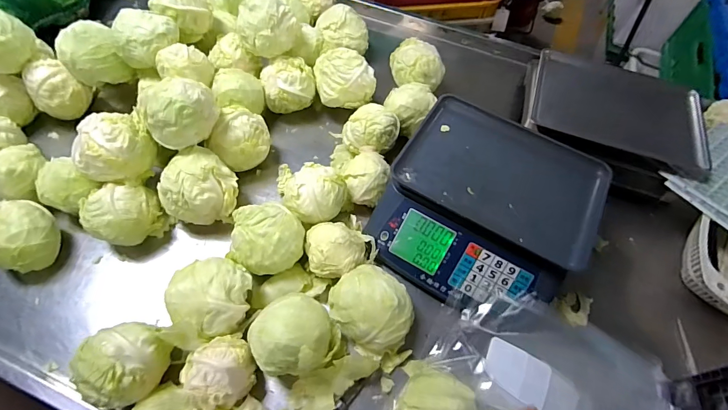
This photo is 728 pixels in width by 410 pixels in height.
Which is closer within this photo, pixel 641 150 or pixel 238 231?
pixel 238 231

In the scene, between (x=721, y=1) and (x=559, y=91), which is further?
(x=721, y=1)

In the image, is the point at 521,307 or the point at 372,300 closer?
the point at 372,300

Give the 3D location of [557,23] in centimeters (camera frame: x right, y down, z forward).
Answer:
(117.1, -109.8, 223.6)

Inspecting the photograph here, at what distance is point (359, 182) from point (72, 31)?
0.627 meters

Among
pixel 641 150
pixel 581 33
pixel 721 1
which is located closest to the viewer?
pixel 641 150

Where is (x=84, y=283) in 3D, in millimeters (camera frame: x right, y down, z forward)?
(-471, 132, 623)

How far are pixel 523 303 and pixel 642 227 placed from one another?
14.83 inches

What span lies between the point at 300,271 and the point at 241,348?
15.6cm

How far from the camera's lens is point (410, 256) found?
639 mm

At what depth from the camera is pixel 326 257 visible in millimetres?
604

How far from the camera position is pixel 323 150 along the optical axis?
2.642ft

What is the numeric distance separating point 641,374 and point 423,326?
14.11 inches

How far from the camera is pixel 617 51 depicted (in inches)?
66.04

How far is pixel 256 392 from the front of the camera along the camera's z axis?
545 millimetres

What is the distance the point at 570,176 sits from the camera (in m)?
0.645

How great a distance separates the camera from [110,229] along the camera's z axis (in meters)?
0.588

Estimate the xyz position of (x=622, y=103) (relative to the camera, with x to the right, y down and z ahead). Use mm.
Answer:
(541, -213, 774)

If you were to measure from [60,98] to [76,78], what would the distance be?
50 mm

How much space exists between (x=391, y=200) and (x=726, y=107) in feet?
2.669

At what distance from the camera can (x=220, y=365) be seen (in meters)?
0.493

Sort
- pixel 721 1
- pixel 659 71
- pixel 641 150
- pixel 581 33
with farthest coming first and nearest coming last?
1. pixel 581 33
2. pixel 659 71
3. pixel 721 1
4. pixel 641 150

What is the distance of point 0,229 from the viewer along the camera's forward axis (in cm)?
56.2
